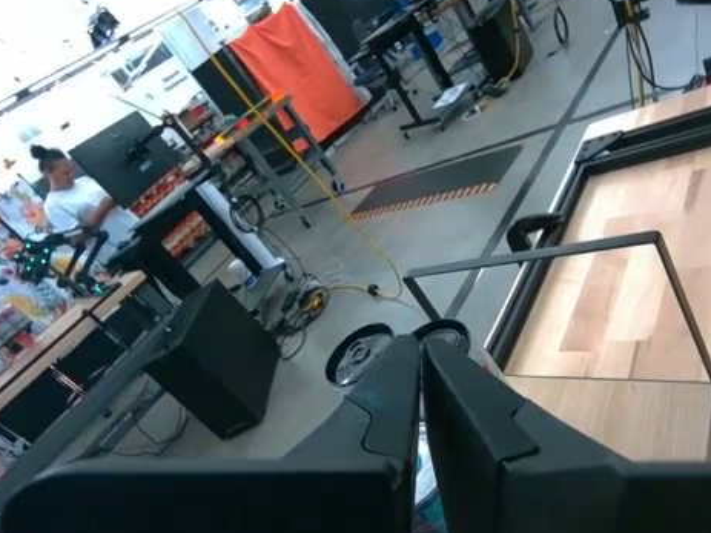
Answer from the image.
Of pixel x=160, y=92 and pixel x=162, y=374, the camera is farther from pixel x=160, y=92.
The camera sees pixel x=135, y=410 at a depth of 10 feet.
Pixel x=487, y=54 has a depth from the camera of 15 feet.
